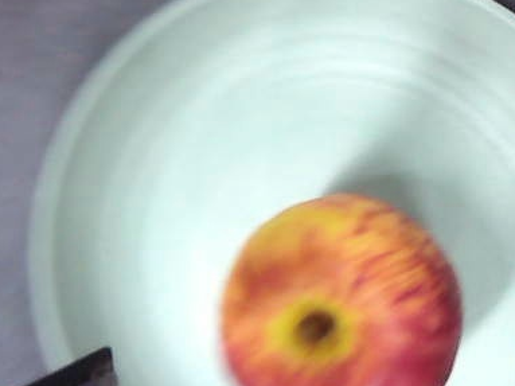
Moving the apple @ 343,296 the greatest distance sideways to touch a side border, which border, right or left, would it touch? Left
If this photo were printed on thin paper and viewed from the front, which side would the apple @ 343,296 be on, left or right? Right
